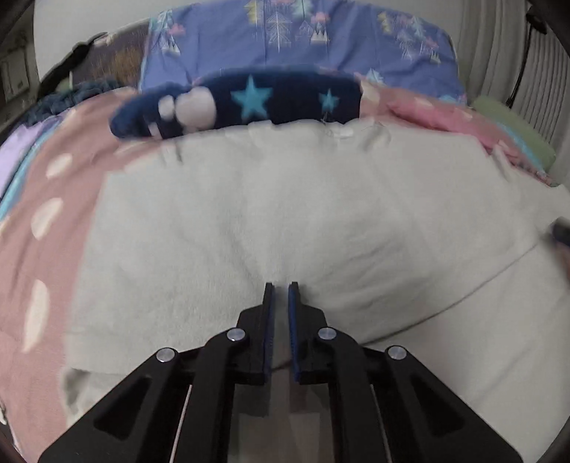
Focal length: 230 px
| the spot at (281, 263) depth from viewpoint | 12 centimetres. |
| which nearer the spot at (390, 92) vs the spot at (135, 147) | The spot at (135, 147). |
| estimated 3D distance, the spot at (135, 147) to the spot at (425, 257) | 38 centimetres. |
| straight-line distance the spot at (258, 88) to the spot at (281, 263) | 23 centimetres. |
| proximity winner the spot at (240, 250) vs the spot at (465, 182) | The spot at (240, 250). |
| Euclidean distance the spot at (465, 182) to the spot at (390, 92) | 47 centimetres. |
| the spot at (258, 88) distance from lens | 24 centimetres. |
